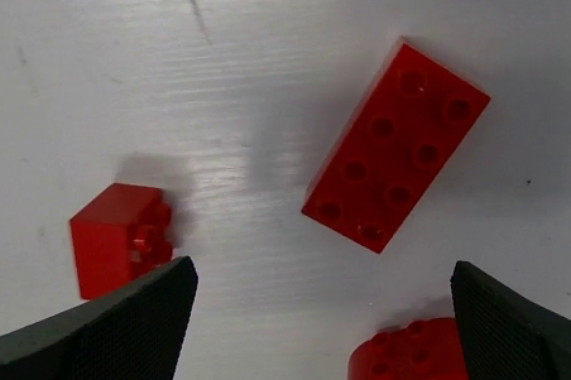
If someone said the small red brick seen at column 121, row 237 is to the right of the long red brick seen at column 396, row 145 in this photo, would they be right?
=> no
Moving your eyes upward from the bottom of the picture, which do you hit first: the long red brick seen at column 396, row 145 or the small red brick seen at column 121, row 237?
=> the small red brick
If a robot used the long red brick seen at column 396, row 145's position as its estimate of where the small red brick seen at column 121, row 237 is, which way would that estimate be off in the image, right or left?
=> right
